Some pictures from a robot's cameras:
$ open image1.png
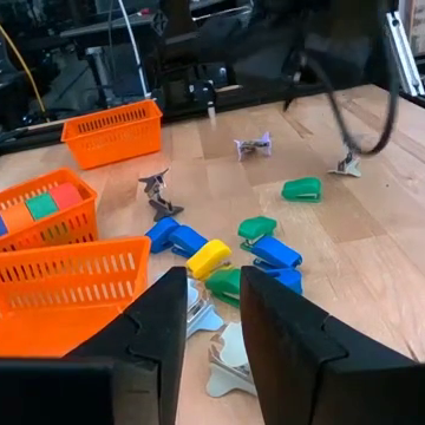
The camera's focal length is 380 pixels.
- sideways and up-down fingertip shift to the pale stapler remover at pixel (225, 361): 0.017 m right, 0.092 m down
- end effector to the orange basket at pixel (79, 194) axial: 0.291 m
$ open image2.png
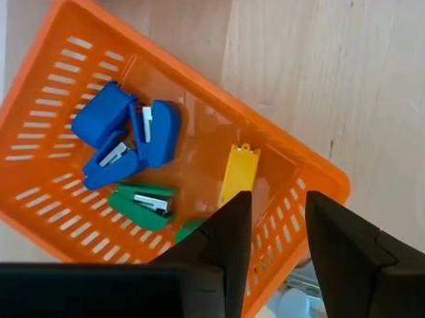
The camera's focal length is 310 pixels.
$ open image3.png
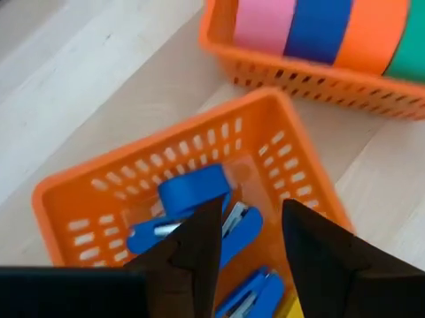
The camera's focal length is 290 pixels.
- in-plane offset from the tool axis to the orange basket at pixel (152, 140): 0.040 m left, 0.023 m up
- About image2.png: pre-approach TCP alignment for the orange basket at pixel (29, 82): 0.113 m left, 0.037 m up
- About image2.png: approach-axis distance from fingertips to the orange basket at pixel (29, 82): 0.048 m
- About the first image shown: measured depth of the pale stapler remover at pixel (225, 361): 0.210 m
